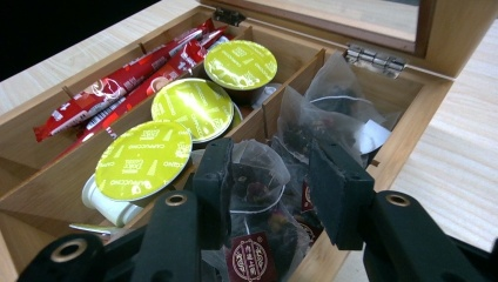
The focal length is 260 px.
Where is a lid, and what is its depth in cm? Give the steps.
Location: (143, 160)
Opposite edges: (96, 184), (190, 136)
Apparent span = sqrt((190 - 96)**2 + (184 - 136)**2) = 106 px
True span ~ 5.2 cm
Depth = focal length * true span / apparent span = 260 * 5.2 / 106 = 12.8 cm
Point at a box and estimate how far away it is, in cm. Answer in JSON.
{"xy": [42, 206], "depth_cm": 15.1}
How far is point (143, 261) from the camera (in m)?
0.049
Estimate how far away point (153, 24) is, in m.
0.414
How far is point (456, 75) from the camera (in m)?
0.142
